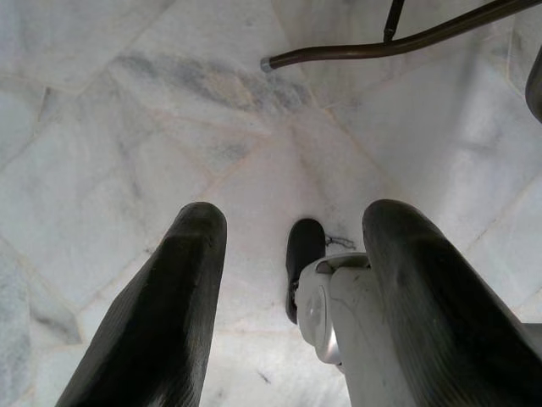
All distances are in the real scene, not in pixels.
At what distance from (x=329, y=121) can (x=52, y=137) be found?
53.5cm

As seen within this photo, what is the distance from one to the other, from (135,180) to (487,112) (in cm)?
68.9

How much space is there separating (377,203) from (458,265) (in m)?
0.04

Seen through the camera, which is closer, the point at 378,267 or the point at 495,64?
the point at 378,267

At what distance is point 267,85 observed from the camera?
654mm

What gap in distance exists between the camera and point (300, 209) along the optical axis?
2.137 feet

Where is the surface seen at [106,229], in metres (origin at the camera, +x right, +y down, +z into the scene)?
(-0.323, 0.051, 0.663)

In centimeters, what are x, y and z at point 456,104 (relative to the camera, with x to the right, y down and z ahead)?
(35.3, -18.9, 66.0)

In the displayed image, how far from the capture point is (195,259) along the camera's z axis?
0.07 metres

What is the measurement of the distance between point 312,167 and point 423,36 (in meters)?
0.28

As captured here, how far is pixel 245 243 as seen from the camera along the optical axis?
0.65 meters

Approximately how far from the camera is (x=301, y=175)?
652mm

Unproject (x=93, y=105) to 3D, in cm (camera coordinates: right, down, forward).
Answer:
(-34.8, -18.8, 66.4)

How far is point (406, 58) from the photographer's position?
650 mm

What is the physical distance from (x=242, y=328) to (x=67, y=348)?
0.34 m

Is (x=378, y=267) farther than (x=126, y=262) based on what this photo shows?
No

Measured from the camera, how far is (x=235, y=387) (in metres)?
0.65

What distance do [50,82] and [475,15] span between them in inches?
28.36

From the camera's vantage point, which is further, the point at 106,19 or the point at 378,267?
the point at 106,19

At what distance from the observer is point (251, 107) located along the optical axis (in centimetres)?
65.4

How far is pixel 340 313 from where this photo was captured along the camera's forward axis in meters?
0.22
